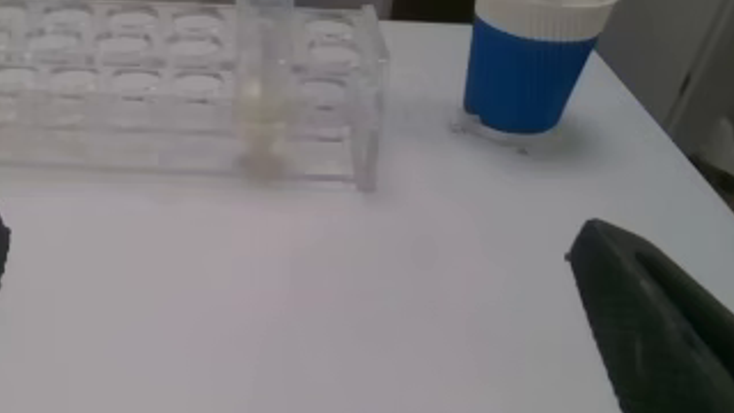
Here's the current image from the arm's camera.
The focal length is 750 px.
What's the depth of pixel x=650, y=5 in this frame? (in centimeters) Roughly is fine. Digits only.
166

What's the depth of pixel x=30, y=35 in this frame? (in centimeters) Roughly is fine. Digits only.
39

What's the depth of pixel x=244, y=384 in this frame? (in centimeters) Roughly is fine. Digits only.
30

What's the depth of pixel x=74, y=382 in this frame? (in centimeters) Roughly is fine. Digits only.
28

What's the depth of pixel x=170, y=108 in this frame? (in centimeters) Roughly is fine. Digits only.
38

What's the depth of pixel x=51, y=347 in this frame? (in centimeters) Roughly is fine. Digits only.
29

